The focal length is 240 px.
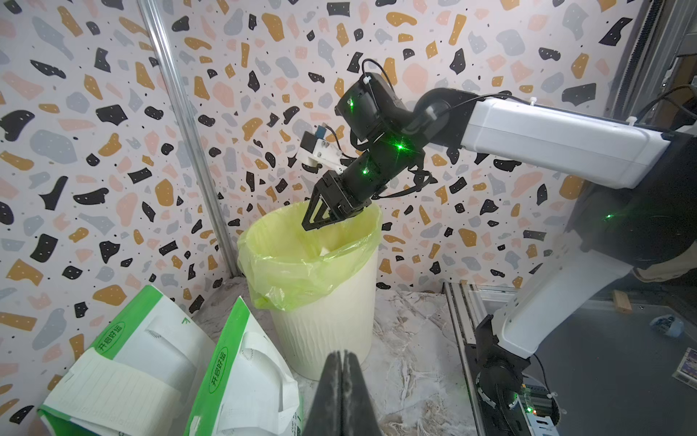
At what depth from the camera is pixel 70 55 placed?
0.449m

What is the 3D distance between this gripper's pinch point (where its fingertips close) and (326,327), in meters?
0.370

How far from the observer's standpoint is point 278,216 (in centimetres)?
56.0

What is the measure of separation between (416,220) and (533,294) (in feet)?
1.169

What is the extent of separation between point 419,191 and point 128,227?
2.321 ft

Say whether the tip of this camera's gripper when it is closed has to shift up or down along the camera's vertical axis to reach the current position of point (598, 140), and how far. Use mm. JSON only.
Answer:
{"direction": "up", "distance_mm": 135}

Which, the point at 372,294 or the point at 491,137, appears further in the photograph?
the point at 372,294

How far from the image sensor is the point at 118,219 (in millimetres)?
535

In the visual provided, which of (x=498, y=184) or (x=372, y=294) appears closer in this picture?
(x=372, y=294)

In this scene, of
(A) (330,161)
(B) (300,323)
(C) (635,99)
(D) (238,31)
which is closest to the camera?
(A) (330,161)

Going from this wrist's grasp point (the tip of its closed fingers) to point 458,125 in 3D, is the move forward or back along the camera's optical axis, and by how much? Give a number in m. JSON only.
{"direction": "forward", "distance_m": 0.191}

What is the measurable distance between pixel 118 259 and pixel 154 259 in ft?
0.271

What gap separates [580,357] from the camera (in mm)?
532

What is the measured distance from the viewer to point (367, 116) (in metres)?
0.324

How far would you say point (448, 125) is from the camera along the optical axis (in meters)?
0.288

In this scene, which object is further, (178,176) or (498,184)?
(178,176)

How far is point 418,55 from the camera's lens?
0.546 m

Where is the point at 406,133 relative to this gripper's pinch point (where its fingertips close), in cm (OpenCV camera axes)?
(7.7, -15.8, 20.6)

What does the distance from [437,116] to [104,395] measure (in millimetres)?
503

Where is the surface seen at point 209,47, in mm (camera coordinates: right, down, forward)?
(-335, -417, 606)

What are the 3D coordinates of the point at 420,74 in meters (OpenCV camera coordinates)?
(0.174, -0.327, 0.559)

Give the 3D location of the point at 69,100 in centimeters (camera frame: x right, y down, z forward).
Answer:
(-50.7, -22.0, 45.0)

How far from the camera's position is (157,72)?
23.70 inches

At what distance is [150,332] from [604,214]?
2.094 ft

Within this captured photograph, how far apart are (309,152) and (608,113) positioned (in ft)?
2.091

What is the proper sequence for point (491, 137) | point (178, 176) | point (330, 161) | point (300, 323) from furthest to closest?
point (178, 176)
point (300, 323)
point (330, 161)
point (491, 137)

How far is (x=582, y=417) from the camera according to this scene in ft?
1.440
